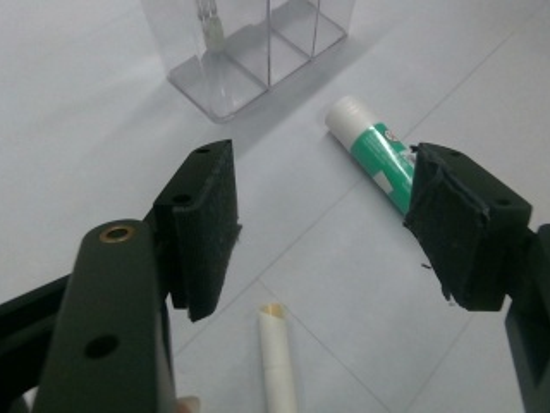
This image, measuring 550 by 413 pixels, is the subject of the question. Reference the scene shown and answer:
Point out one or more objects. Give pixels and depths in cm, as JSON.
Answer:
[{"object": "white stick", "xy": [277, 362], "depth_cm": 16.6}, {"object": "glue stick", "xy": [372, 154], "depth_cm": 20.2}]

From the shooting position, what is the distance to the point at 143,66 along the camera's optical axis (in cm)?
25.9

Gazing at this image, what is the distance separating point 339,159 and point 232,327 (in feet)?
0.38

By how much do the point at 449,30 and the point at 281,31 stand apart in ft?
0.49

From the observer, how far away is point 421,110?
0.793 ft

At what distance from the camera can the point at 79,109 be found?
242 mm

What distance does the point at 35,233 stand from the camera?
8.02 inches

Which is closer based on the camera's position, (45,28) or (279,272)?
(279,272)

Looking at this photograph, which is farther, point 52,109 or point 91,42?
point 91,42

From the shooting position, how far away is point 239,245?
20.0 cm

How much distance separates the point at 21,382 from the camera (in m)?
0.07

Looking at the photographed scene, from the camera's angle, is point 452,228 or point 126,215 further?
point 126,215

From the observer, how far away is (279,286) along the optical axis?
19.0 centimetres

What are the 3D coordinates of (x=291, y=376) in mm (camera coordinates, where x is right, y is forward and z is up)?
(8, 167, -76)

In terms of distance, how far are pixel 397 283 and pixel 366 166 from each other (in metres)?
0.07

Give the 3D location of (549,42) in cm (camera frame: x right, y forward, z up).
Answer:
(21.2, 27.3, 12.7)

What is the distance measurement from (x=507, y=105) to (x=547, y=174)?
5.6 cm

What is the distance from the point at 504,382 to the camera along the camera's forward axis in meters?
0.17
